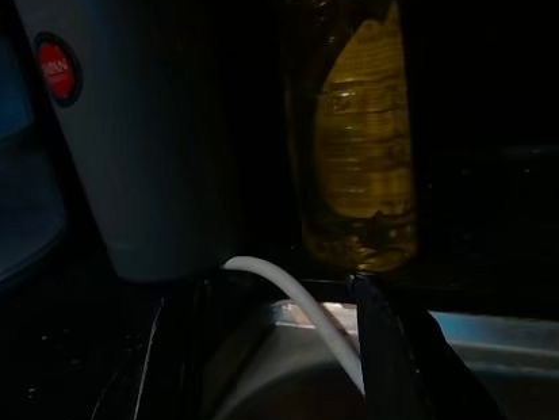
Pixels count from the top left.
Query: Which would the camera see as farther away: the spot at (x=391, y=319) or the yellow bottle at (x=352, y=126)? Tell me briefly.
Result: The yellow bottle at (x=352, y=126) is deeper.
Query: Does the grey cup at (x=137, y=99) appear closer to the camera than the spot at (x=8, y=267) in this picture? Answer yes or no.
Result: yes
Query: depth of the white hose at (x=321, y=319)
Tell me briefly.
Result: Its depth is about 33.6cm.
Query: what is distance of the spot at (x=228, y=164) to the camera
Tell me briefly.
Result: It's about 38.4cm away.
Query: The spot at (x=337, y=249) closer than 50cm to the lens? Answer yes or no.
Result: yes
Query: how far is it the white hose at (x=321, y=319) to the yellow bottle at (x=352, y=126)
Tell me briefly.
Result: That's roughly 12.1cm.
